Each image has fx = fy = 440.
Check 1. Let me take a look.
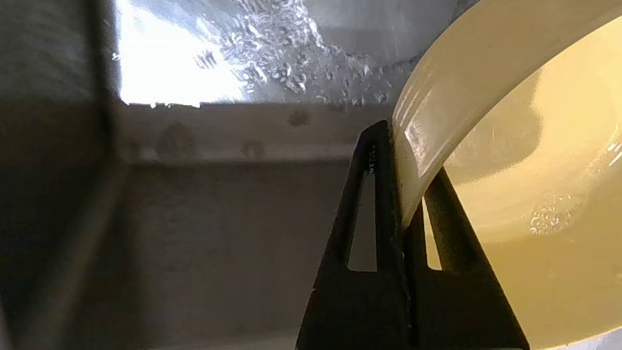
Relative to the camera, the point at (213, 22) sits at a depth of fifteen inches.
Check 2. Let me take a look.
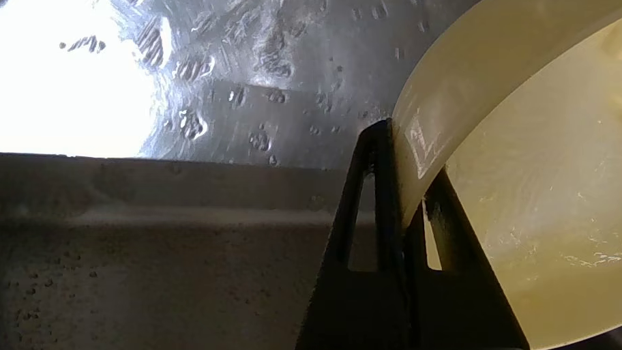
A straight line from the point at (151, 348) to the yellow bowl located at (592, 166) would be ten inches long.
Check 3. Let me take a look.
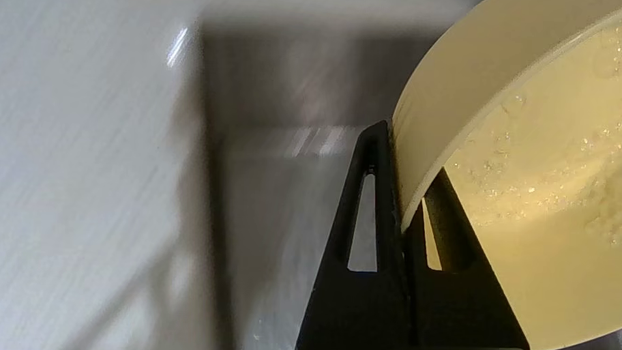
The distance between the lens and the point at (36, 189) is ten inches.
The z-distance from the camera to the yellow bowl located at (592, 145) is six inches.
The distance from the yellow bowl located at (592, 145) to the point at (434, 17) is eleven inches.
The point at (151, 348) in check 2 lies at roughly eleven inches from the camera.
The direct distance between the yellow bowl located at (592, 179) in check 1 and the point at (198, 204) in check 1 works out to eleven inches.
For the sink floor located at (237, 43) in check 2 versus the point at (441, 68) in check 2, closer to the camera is the point at (441, 68) in check 2.
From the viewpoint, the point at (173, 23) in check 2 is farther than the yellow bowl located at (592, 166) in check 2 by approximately six inches.
